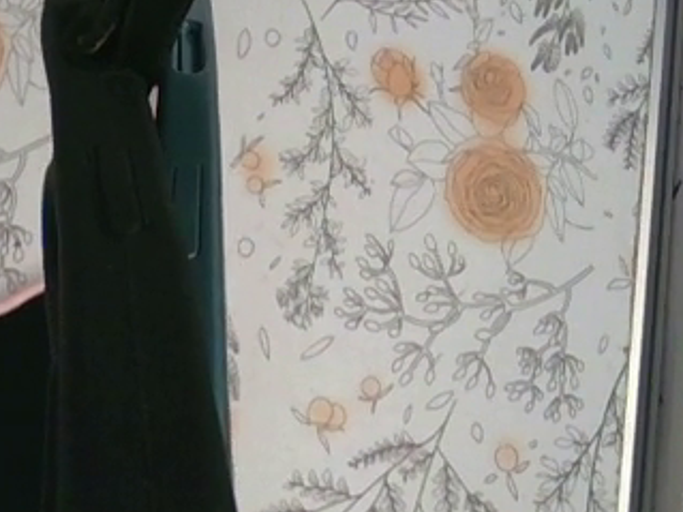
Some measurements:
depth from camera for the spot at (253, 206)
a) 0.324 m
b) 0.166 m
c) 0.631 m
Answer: a
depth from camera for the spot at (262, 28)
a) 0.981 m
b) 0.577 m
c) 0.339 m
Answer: c
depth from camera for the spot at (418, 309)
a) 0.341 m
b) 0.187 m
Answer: a
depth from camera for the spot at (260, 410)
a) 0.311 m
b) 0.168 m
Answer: a
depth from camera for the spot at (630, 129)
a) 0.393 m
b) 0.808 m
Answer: a
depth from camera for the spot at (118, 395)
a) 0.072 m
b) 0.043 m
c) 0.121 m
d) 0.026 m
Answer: a
